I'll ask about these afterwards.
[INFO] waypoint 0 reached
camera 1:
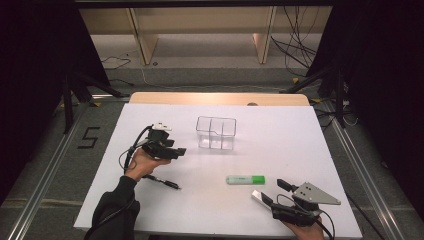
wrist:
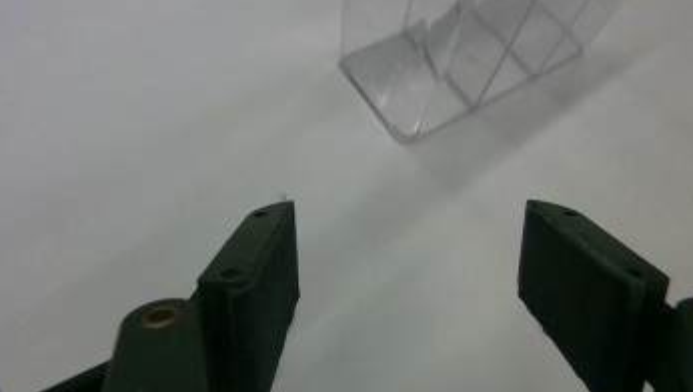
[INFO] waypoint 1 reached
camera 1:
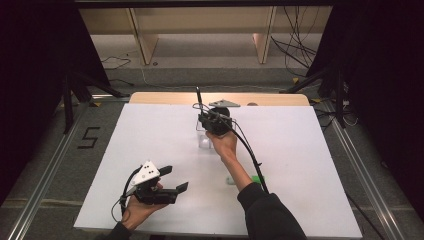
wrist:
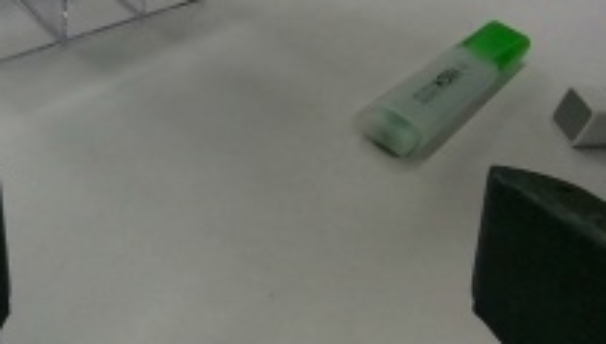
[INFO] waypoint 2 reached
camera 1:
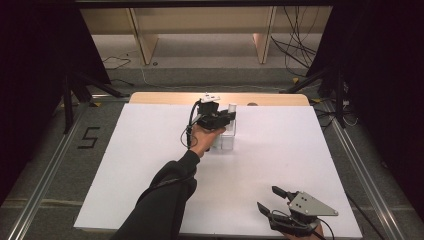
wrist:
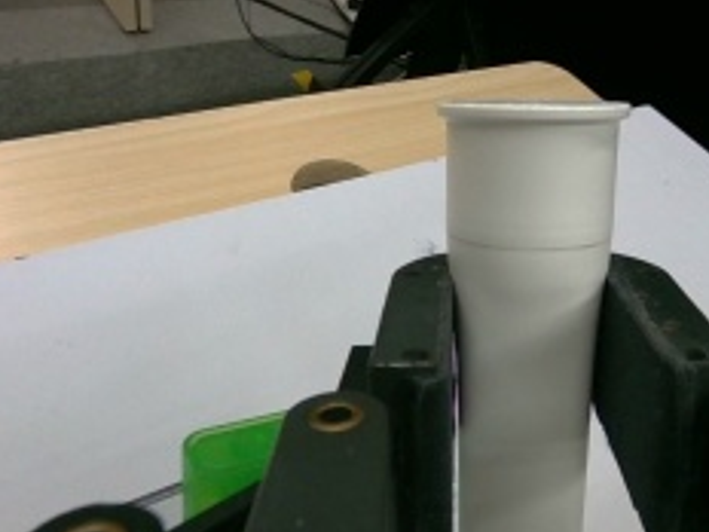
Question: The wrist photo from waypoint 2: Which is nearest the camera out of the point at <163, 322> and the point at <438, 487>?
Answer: point at <438, 487>

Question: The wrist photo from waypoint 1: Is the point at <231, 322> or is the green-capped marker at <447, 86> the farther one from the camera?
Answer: green-capped marker at <447, 86>

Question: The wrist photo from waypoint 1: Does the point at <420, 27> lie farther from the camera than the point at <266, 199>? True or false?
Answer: true

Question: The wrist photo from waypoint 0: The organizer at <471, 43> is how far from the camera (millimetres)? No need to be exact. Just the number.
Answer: 152

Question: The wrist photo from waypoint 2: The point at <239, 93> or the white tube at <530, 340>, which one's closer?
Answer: white tube at <530, 340>

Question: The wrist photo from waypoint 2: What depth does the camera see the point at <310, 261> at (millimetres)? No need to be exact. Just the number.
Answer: 303

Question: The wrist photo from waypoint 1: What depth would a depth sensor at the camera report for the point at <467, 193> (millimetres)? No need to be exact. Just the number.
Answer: 253

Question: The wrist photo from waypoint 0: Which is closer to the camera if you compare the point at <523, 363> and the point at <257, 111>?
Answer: point at <523, 363>

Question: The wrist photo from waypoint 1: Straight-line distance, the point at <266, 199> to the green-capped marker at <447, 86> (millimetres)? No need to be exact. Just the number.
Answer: 101

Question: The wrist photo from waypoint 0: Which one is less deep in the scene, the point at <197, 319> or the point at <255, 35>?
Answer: point at <197, 319>

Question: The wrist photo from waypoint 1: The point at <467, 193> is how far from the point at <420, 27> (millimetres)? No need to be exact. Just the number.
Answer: 119

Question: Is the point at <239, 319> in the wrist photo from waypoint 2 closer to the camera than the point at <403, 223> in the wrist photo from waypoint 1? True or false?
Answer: false

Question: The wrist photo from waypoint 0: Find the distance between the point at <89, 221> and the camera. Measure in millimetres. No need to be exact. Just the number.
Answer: 171

